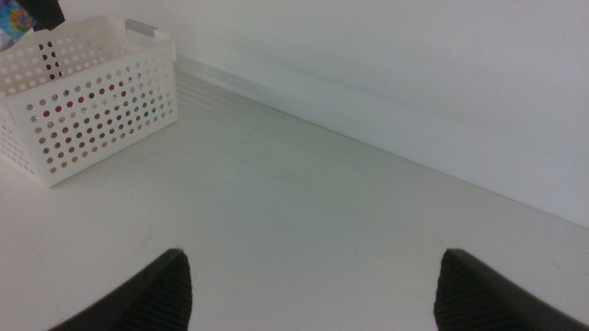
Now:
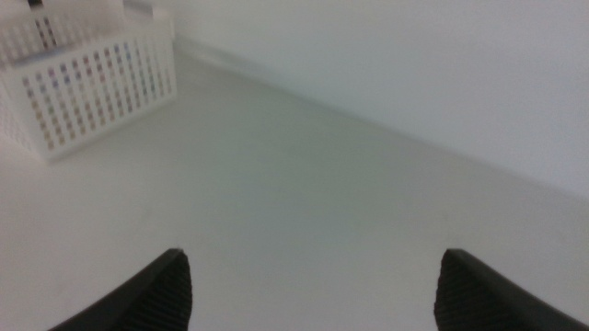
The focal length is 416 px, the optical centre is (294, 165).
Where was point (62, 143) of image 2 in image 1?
[64, 166]
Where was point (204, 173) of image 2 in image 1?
[205, 195]
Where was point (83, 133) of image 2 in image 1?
[85, 156]
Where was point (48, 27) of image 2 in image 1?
[51, 49]
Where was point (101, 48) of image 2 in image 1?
[104, 72]
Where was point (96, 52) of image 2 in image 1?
[98, 76]
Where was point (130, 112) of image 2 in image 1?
[131, 134]
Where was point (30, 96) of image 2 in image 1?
[34, 120]
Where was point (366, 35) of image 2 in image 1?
[364, 58]
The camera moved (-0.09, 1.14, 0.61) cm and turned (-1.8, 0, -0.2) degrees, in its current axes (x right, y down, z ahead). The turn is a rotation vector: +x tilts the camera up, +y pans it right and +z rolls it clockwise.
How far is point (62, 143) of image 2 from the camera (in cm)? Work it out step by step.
Same point in image 1: (64, 166)
Lens distortion: small
With the camera's turn undone = (64, 166) rotated by (1.8, 0, 0.2) degrees = (64, 152)
Parallax in y = 152 − 143 = 9 px, too small to triangulate
Depth by eye ≈ 56.2 cm
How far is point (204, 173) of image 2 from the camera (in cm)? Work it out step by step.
Same point in image 1: (205, 195)
Lens distortion: small
With the camera's turn undone = (205, 195) rotated by (1.8, 0, 0.2) degrees = (205, 182)
Parallax in y = 182 − 173 = 9 px, too small to triangulate
Depth by eye ≈ 54.7 cm
